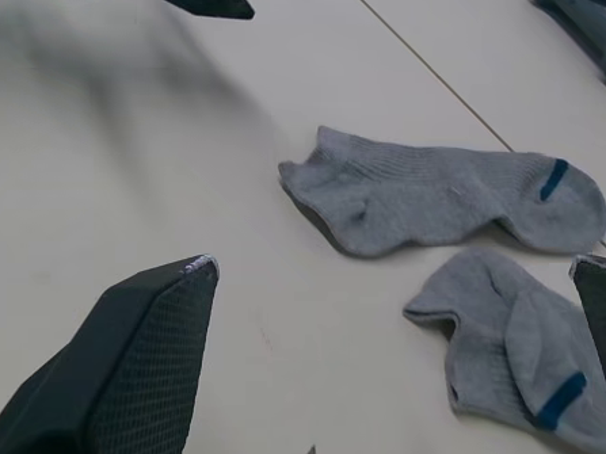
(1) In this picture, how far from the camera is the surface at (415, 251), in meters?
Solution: 0.262 meters.
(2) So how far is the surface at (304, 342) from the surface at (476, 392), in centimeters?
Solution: 7.2 centimeters.
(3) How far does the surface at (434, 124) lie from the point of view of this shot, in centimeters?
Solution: 34.8 centimeters.
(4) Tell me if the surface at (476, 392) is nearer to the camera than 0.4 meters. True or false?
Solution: True.
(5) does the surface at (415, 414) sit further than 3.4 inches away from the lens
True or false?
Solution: True.
